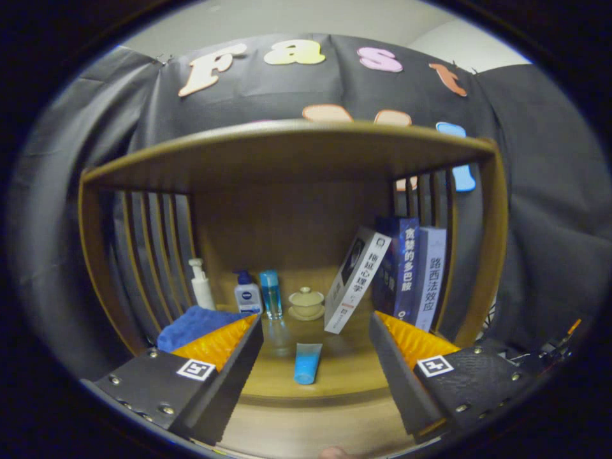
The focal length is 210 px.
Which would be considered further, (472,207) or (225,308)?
(472,207)

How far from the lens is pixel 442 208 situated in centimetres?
31.3

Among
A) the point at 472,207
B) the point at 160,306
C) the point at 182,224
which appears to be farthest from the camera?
the point at 472,207

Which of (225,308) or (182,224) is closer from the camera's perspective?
(182,224)

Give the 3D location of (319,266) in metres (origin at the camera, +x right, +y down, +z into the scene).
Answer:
(0.035, 0.109, 0.531)

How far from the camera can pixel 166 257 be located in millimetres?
367

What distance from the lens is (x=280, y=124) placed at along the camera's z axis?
0.548 ft

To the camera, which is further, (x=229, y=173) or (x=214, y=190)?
(x=214, y=190)

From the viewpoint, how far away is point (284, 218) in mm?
520

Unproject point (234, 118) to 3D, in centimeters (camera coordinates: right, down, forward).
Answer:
(-23.7, -41.4, 55.7)

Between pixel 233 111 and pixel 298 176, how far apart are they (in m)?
0.419

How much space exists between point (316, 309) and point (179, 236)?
380 millimetres

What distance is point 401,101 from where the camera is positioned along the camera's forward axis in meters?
0.550

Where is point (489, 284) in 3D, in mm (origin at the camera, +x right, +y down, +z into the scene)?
(238, 79, 182)

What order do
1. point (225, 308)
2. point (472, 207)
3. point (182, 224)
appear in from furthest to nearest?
point (472, 207)
point (225, 308)
point (182, 224)

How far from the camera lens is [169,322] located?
1.061 feet

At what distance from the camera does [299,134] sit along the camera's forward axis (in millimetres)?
181

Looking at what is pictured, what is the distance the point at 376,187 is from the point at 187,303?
22.98 inches

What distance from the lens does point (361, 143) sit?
213 mm

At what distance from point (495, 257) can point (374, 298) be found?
1.131ft

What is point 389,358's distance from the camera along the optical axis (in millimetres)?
86

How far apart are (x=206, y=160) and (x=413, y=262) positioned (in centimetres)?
35.2

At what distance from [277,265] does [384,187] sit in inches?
14.40
